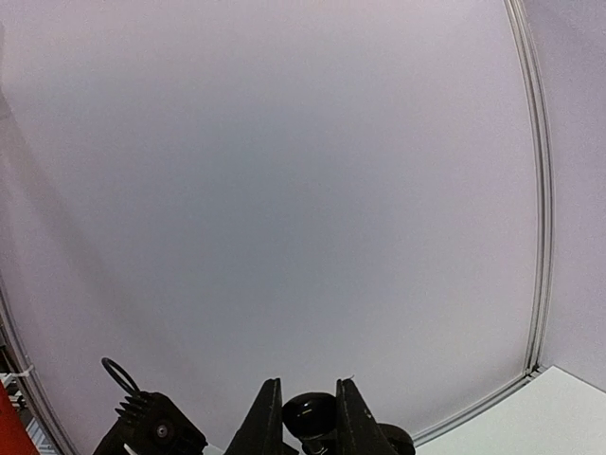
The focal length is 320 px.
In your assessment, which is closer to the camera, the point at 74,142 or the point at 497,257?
the point at 74,142

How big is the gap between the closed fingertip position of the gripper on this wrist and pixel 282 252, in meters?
0.357

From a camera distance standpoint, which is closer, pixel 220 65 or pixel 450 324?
pixel 220 65

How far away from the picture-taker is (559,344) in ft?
1.843

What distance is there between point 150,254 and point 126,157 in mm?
134

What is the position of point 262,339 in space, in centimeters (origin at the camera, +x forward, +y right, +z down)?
(45.7, -6.2, 16.7)

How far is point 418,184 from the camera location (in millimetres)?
490

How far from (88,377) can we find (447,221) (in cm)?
64.5

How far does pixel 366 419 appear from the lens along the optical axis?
6.8 cm

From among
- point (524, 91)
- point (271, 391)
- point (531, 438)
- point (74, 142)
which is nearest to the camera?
point (271, 391)

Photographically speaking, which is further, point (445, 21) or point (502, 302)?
point (502, 302)

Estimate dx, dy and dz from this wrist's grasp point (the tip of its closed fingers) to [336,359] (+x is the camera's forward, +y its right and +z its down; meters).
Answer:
(0.399, 0.051, 0.162)

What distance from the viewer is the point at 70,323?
0.379 m

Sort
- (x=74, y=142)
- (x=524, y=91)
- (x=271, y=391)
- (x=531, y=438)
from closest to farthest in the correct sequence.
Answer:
1. (x=271, y=391)
2. (x=74, y=142)
3. (x=531, y=438)
4. (x=524, y=91)

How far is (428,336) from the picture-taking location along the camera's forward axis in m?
0.535

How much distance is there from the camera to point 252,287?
1.455 feet

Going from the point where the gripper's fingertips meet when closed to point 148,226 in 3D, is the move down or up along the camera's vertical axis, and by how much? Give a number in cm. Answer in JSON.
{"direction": "up", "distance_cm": 5.3}

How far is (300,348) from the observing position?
47.4cm

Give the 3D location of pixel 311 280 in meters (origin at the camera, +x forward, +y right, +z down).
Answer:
(0.464, 0.009, 0.077)

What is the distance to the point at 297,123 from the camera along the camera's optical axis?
0.429 metres

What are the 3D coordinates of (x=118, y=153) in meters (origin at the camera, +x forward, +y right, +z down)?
(0.373, -0.246, -0.097)

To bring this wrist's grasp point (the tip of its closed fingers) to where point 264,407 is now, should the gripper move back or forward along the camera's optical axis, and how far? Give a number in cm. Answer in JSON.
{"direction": "back", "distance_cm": 1.8}

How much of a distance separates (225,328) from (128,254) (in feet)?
0.566

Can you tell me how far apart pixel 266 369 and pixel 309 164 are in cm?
31.3

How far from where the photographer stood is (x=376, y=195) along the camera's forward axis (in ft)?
1.553

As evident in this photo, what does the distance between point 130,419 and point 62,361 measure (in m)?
0.397

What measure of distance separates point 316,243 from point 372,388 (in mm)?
290
